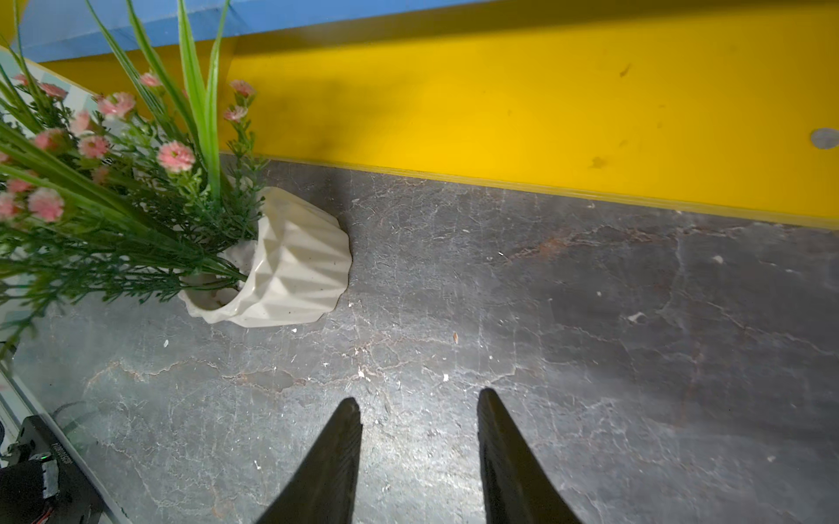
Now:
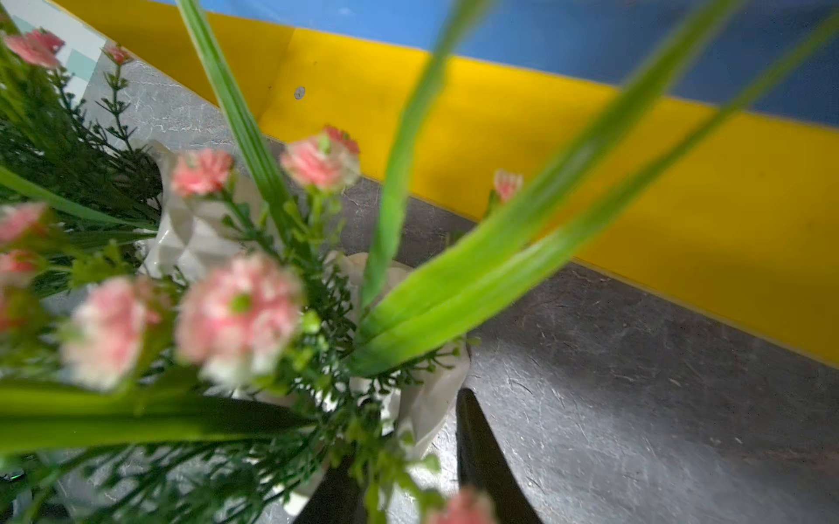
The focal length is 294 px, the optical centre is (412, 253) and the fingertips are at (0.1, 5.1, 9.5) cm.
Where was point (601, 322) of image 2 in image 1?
[423, 208]
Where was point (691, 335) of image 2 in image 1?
[471, 199]
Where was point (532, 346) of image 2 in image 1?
[387, 236]
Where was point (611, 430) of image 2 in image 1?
[434, 273]
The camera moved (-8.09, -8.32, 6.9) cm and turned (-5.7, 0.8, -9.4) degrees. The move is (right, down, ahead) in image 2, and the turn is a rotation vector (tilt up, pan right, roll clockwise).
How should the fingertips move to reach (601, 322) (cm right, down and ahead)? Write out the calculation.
Same point in image 1: (423, 208)
Lens distortion: small
Corrected for the turn = (423, 208) rotated by (5.7, -0.8, 9.4) degrees = (429, 180)
Disparity in x = 429 - 601 = -172 px
Pixels from centre = 429 - 412 = 17 px
Depth = (focal length * move right - pixels from centre * move ahead) / disparity = (294 * (-8.09) - 17 * 6.9) / (-172) = (-2378.46 - 117.3) / (-172) = -2495.76 / (-172) = 14.5 cm
Right of the camera ≈ 9.3 cm
Down from the camera ≈ 3.2 cm
From the fingertips = (right, down, depth) - fingertips = (9.3, 3.2, 14.5) - (0.1, 5.1, 9.5) = (9.2, -1.9, 5.0) cm
If I closed now, would that point be between the fingertips? no
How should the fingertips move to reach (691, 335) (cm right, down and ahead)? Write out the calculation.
Same point in image 1: (471, 199)
Lens distortion: small
Corrected for the turn = (471, 199) rotated by (5.7, -0.8, 9.4) degrees = (479, 179)
Disparity in x = 479 - 691 = -212 px
Pixels from centre = 479 - 412 = 67 px
Depth = (focal length * move right - pixels from centre * move ahead) / disparity = (294 * (-8.09) - 67 * 6.9) / (-212) = (-2378.46 - 462.3) / (-212) = -2840.76 / (-212) = 13.4 cm
Right of the camera ≈ 12.8 cm
Down from the camera ≈ 3.5 cm
From the fingertips = (right, down, depth) - fingertips = (12.8, 3.5, 13.4) - (0.1, 5.1, 9.5) = (12.7, -1.6, 3.9) cm
If I closed now, would that point be between the fingertips? no
